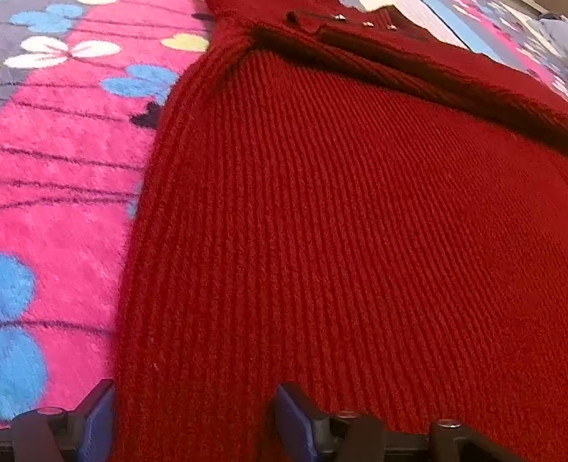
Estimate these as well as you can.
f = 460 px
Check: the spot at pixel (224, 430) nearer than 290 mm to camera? yes
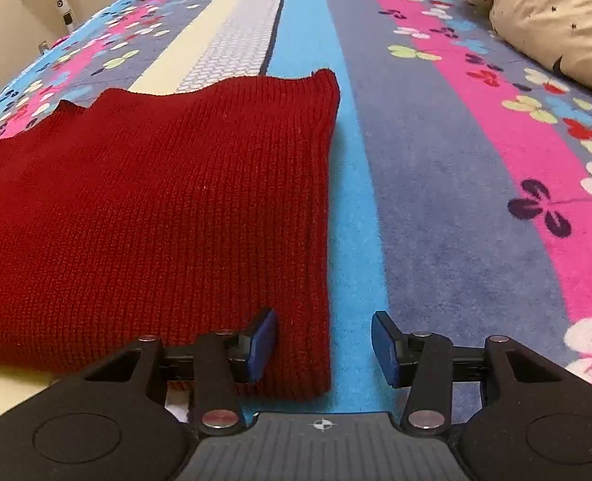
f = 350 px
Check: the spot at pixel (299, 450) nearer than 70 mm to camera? yes
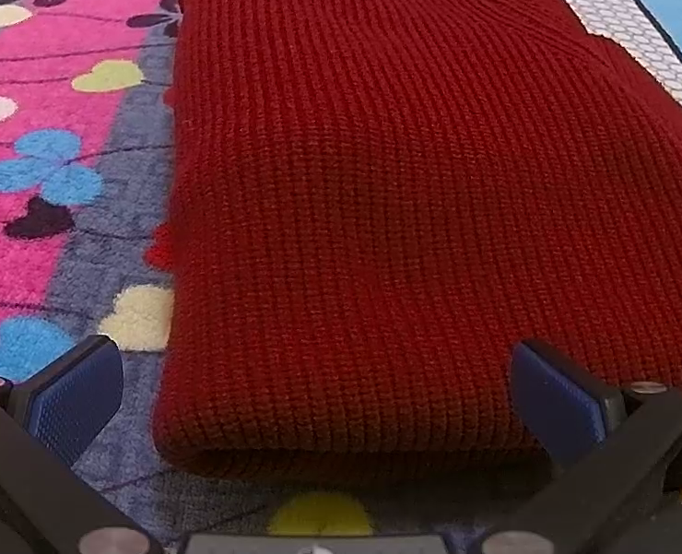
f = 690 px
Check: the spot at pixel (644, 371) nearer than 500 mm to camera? yes
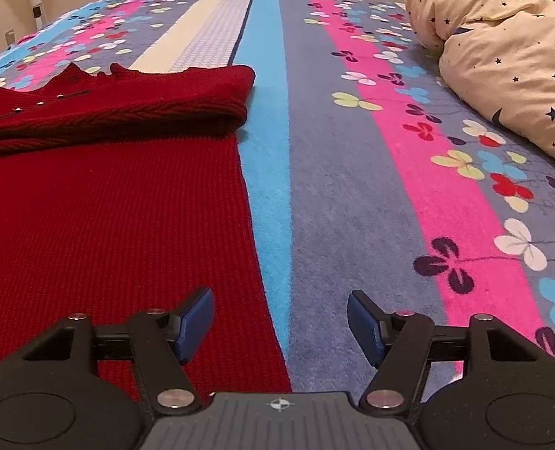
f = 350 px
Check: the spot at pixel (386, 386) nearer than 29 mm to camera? no
